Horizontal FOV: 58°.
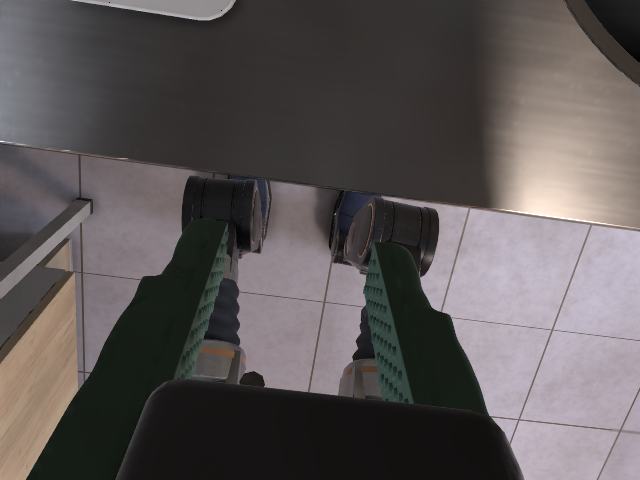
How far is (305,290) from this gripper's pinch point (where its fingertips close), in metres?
1.271

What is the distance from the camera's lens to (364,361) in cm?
76.8

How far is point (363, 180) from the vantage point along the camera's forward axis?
36.2cm

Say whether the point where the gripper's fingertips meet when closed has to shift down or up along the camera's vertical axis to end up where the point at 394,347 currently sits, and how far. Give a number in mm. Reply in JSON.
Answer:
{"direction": "down", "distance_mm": 18}

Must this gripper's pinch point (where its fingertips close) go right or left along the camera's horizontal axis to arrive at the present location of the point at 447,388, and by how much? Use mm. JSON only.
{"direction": "right", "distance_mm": 30}

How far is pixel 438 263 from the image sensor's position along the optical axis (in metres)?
1.408

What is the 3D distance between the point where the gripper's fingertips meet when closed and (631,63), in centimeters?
15.1

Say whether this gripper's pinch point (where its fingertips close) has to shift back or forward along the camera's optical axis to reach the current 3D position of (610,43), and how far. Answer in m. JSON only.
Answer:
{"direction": "forward", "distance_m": 0.045}

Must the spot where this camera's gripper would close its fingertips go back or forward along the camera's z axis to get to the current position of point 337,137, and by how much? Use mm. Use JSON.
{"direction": "forward", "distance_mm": 182}

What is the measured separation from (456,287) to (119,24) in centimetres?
122.7

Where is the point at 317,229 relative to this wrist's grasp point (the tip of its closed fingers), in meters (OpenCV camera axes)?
(0.001, -0.030, 1.197)

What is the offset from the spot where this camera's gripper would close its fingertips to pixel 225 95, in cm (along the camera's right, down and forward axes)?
(-4.9, -9.0, 17.1)

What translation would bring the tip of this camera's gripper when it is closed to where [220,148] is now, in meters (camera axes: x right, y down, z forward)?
(-0.055, -0.061, 0.184)

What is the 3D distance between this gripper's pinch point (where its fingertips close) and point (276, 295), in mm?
1280

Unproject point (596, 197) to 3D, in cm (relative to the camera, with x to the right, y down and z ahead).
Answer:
(17.8, -2.7, 36.9)

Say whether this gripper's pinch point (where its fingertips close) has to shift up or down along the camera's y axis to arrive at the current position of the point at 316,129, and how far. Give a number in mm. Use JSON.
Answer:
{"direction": "up", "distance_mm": 72}

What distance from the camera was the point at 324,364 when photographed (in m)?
1.526

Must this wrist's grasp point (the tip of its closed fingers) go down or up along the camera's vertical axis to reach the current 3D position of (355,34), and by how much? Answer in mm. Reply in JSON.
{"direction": "up", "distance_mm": 122}

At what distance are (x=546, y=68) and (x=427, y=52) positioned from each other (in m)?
0.071

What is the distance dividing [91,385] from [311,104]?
0.892ft
